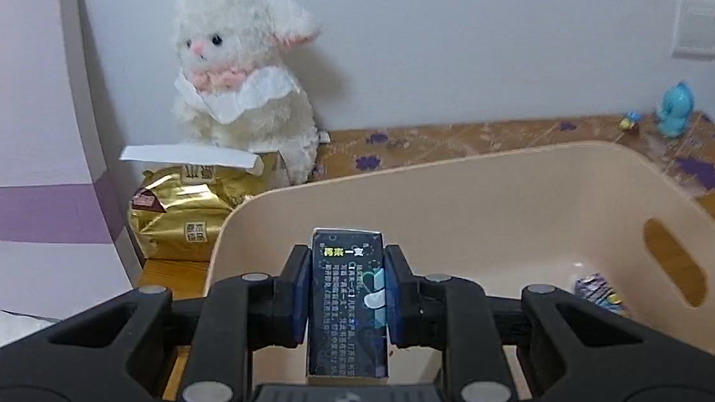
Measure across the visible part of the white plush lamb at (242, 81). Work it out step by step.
Real span ≈ 13.3 cm
Opposite edges: (176, 81), (298, 81)
Span in pixels = 298 - 176 = 122 px
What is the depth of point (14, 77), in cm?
50.4
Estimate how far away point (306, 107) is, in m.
0.535
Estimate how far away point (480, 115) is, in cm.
61.3
